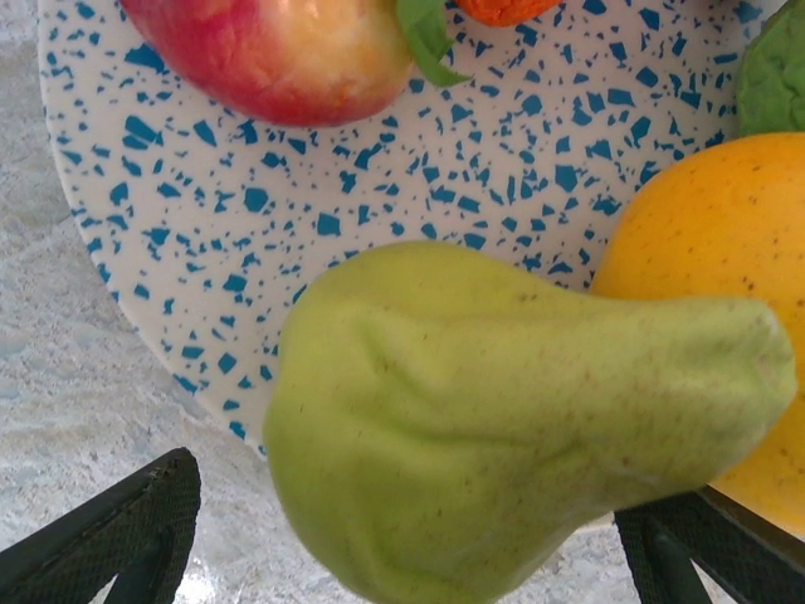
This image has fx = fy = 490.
Prompt: Sliding the yellow-green pear away from the yellow-orange fruit at pixel (717, 252)? Push it left or right, as the camera sees it?
Response: left

Prompt: If the wrist camera were aimed at the red apple, which way should it pan to aim at the yellow-green pear, right or left?
Response: right

Prompt: With x counting up from the image's left edge, would assigning the yellow-orange fruit at pixel (717, 252)'s x to the red apple by mistake give an x that is too large or too small?
Response: too large

